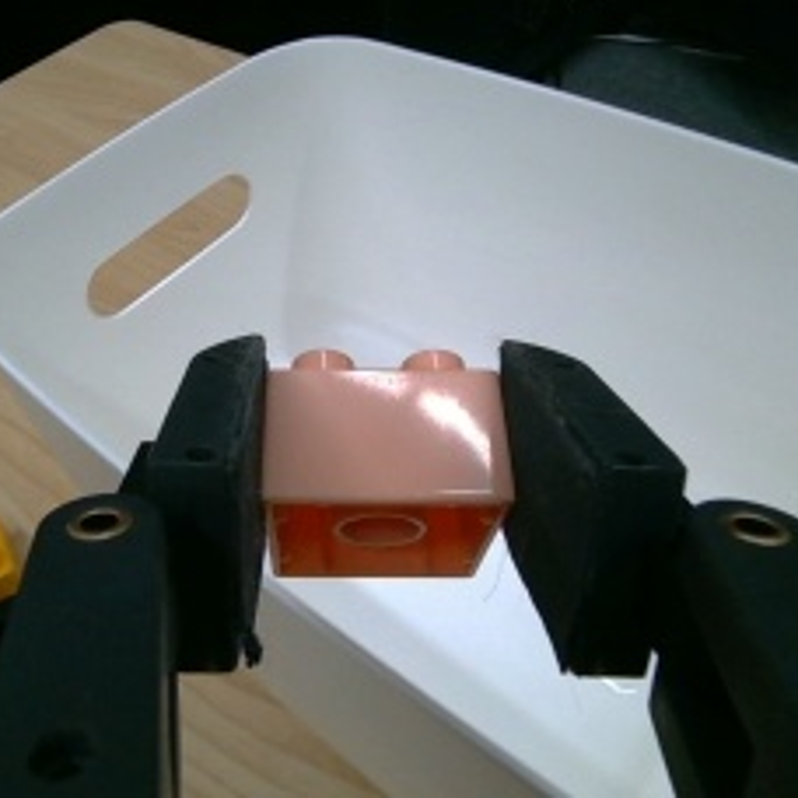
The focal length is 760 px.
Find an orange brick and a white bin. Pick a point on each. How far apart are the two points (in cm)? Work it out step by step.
Orange brick: at (386, 467), depth ~ 9.7 cm
White bin: at (701, 236), depth ~ 24.0 cm
Offset in the image plane ~ 12.6 cm
Depth offset = 24.0 - 9.7 = 14.3 cm
Distance = sqrt(offset in the image plane**2 + depth offset**2) = sqrt(12.6**2 + 14.3**2) = 19.1 cm
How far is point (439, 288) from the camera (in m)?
0.336
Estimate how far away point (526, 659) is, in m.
0.272
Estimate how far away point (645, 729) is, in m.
0.253
